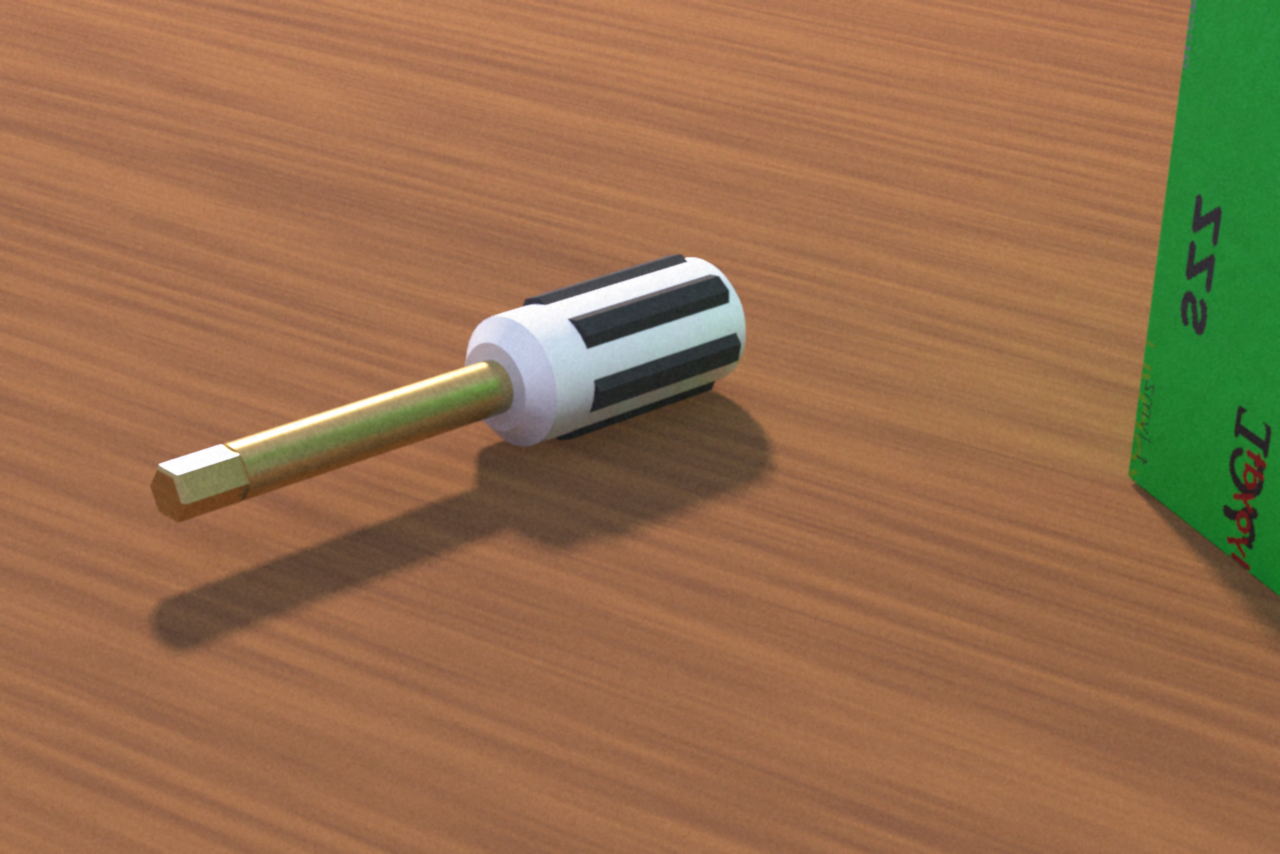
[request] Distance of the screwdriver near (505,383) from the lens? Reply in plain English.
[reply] 37.3 cm, roughly.
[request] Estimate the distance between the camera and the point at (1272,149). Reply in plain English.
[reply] Depth: 34.1 cm.
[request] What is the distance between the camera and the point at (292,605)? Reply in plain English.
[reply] Depth: 33.7 cm.
